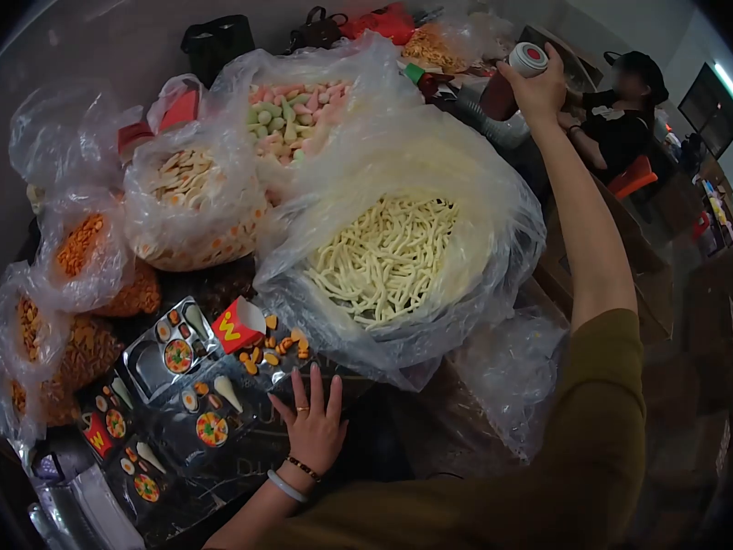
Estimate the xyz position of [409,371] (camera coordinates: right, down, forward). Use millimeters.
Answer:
(71, 158, 437)

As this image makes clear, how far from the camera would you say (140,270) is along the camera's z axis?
37.6cm

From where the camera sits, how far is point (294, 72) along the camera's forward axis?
0.471 meters

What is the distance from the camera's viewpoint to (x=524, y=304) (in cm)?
79.3

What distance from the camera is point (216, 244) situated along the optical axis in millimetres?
403

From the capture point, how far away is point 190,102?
17.40 inches

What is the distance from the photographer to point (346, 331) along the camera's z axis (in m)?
0.424

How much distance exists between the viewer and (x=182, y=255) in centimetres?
36.5

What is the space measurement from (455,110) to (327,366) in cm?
75.3

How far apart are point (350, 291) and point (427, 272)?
5.39 inches

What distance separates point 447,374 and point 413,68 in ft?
2.751

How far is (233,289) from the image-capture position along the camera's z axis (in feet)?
1.423

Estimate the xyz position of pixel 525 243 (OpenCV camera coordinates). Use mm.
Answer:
(329, -67, 513)

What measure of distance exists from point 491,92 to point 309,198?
0.359 meters

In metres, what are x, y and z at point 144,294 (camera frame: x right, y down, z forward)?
(-0.401, 0.034, 0.389)

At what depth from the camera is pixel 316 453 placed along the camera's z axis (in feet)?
1.064

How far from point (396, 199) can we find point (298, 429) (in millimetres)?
427
